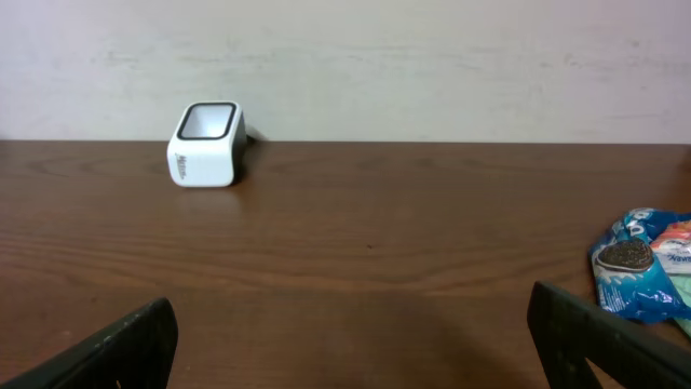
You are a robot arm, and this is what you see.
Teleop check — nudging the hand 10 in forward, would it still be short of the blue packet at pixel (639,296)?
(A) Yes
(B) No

(B) No

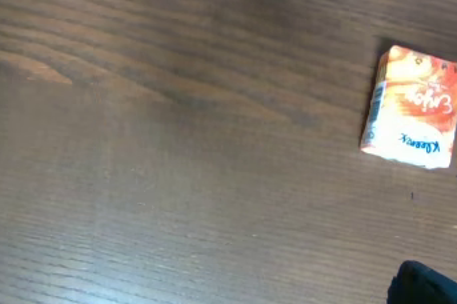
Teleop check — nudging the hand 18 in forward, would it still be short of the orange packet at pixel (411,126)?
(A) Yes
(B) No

(B) No

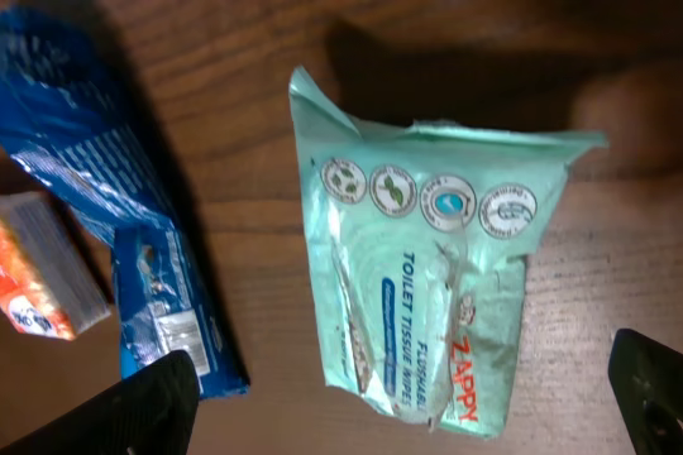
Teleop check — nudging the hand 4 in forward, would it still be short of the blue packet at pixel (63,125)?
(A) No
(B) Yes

(A) No

